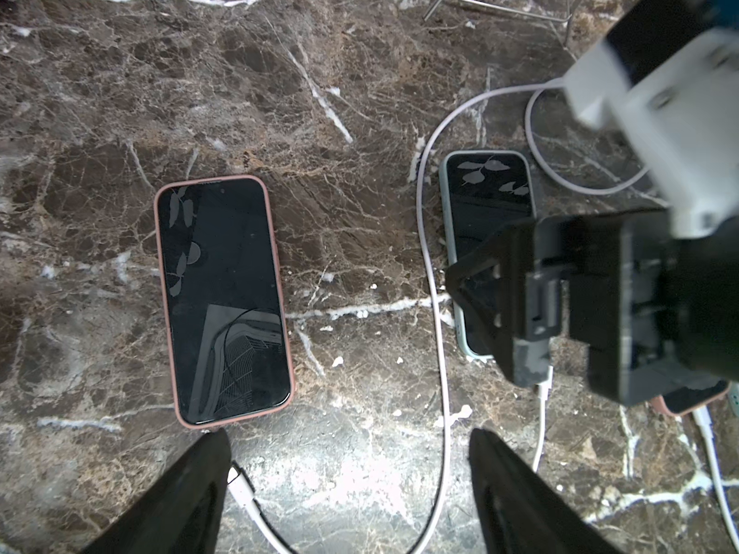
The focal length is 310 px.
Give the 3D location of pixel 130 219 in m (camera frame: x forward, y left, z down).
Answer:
(0.199, 0.163, -0.037)

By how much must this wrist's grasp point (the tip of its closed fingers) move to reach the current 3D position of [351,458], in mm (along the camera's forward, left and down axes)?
(118, 6, 68)

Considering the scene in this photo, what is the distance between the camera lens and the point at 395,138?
249 mm

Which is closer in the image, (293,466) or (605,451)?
(293,466)

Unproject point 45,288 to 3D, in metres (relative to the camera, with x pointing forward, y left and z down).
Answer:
(0.183, 0.206, 0.007)

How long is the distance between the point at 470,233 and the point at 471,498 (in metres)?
0.179

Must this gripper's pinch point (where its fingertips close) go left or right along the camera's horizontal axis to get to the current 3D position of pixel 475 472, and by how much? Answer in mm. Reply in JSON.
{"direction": "right", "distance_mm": 40}

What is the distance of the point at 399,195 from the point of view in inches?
9.62

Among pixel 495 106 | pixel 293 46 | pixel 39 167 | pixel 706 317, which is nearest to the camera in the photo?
pixel 706 317

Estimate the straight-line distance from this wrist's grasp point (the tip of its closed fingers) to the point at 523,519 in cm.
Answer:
4.7

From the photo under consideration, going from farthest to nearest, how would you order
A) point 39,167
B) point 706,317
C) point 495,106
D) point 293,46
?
point 495,106 → point 293,46 → point 39,167 → point 706,317

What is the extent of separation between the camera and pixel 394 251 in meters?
0.238

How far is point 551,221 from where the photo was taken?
128 mm

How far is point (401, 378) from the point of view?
22.8 centimetres

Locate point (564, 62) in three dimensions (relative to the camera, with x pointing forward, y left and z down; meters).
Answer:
(0.297, -0.180, -0.187)

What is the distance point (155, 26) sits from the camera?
0.710 feet

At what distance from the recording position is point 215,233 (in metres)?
0.201

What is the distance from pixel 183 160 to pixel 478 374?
261mm

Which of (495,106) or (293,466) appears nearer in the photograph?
(293,466)

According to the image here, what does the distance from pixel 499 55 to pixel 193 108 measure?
0.262 m

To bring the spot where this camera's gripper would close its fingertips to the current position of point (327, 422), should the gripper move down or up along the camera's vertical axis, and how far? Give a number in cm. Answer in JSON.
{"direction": "down", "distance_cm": 4.5}

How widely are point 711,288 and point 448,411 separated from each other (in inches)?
6.28

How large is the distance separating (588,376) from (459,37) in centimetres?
27.4

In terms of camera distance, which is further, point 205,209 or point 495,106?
point 495,106

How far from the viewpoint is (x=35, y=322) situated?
0.180m

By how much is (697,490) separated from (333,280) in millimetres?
331

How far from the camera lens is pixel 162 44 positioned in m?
0.216
